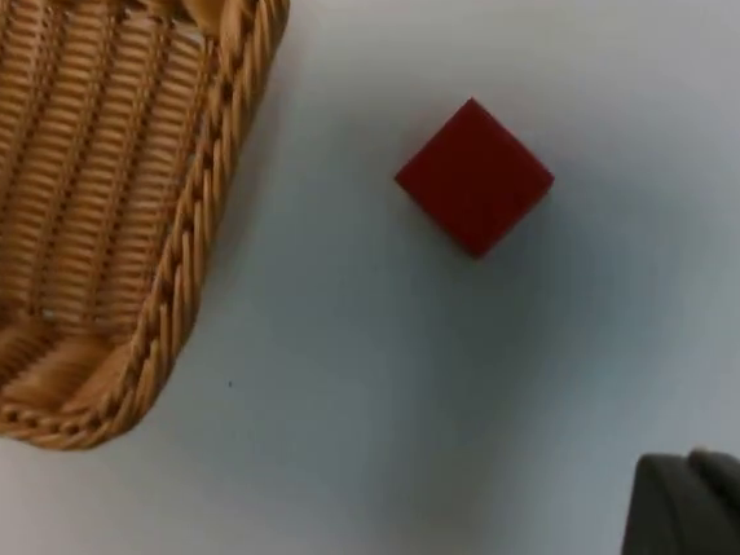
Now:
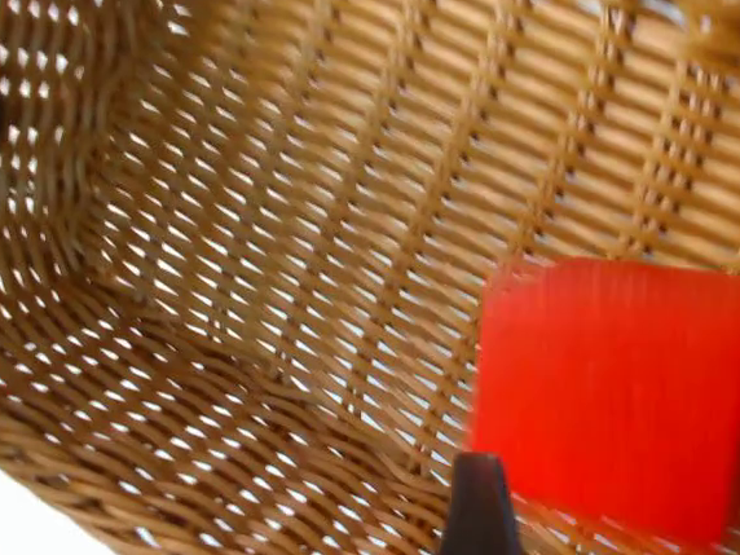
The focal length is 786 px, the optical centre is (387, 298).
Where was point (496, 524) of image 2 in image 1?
on the gripper
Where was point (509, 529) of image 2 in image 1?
on the gripper
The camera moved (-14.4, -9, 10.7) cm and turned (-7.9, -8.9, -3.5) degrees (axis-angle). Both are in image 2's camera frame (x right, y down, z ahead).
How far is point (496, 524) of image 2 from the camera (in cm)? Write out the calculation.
Match in image 1: it moves with the camera, so can't triangulate
Depth by eye ≈ 9.6 cm
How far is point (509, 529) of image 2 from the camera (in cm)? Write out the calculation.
Match in image 1: it moves with the camera, so can't triangulate
Depth by eye ≈ 9.6 cm
